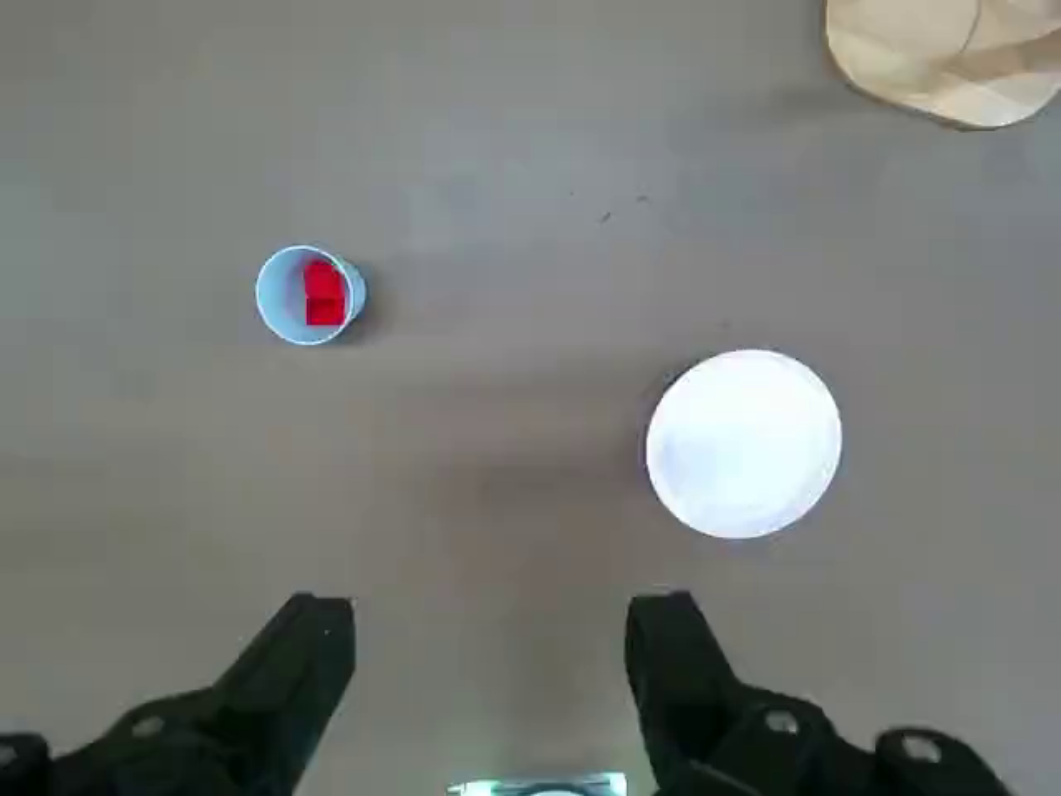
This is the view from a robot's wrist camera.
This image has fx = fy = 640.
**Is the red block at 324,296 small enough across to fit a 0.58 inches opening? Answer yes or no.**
No

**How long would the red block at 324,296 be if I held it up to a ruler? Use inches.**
Probably 2.2 inches.

